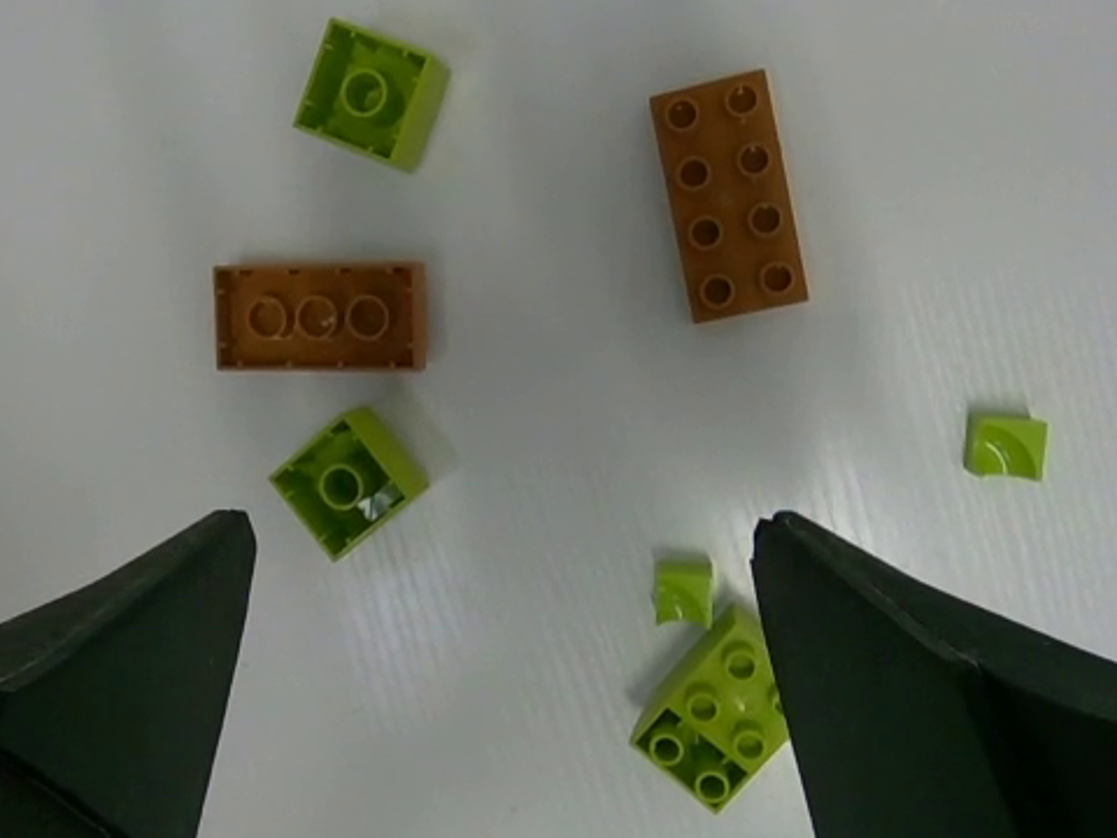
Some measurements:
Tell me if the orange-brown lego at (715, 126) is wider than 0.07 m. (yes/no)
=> no
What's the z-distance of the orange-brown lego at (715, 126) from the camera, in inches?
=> approximately 9.7 in
